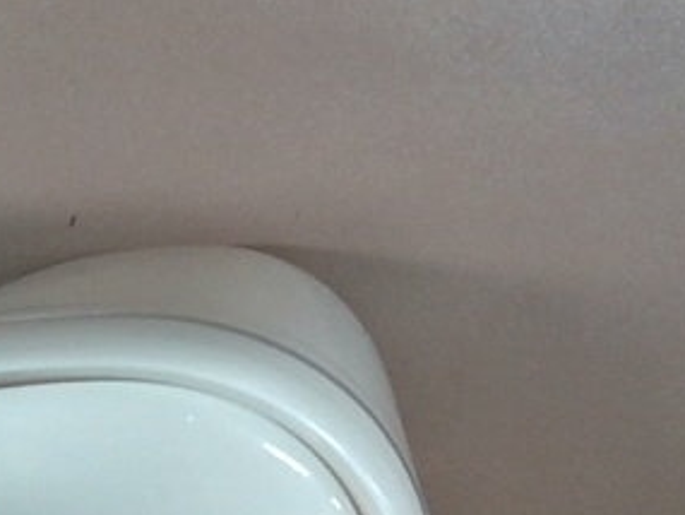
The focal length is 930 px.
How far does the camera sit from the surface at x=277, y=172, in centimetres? roughly 26.4 centimetres
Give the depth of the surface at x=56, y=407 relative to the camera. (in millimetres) roughly 138 millimetres
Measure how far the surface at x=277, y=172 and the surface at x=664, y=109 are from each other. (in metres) roughly 0.109 metres
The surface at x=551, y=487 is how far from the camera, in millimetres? roughly 280 millimetres
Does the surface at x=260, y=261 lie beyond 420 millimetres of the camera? no
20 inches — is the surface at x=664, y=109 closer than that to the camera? yes
